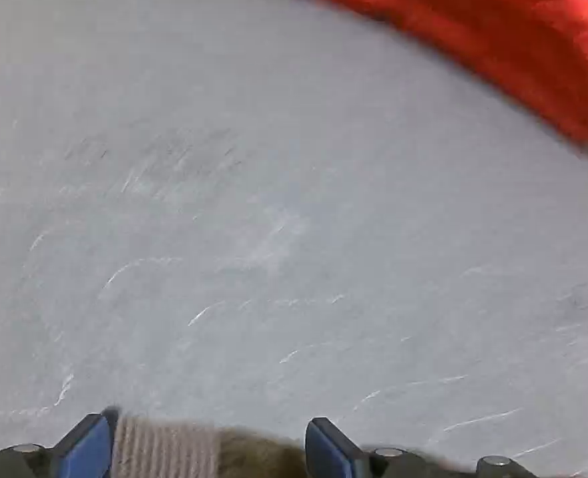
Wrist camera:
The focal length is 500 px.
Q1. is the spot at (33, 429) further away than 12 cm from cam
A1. Yep

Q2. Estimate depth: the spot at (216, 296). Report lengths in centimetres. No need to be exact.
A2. 29 cm

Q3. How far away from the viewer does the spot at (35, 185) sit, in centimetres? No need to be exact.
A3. 30 cm

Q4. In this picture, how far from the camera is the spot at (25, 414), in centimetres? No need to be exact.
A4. 20 cm

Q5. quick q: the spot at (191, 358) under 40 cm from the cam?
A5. Yep

